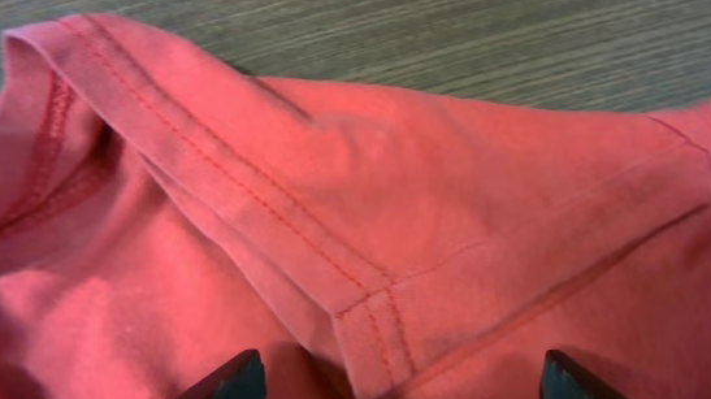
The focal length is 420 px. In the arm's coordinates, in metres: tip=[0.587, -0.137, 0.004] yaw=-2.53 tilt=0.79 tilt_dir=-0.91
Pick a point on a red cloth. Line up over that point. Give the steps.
Red cloth: at (424, 235)
Where the gripper would land: (401, 371)
Error right in the image ≈ 0.005 m
Error up in the image ≈ 0.032 m
Image right, in the arm's axes = (cos(yaw), sin(yaw)) = (cos(-2.53), sin(-2.53)) = (-0.819, -0.574)
Image up, in the arm's axes = (-sin(yaw), cos(yaw)) = (0.574, -0.819)
Move = error right · image right + error up · image up = 0.005 · (-0.819, -0.574) + 0.032 · (0.574, -0.819) = (0.014, -0.029) m
Target = tip + move = (0.587, -0.137) + (0.014, -0.029) = (0.601, -0.166) m
Length of the move = √(0.014² + (-0.029)²) = 0.032 m
Lined up to begin with (within 0.02 m)? 0.032 ≥ 0.02, so no
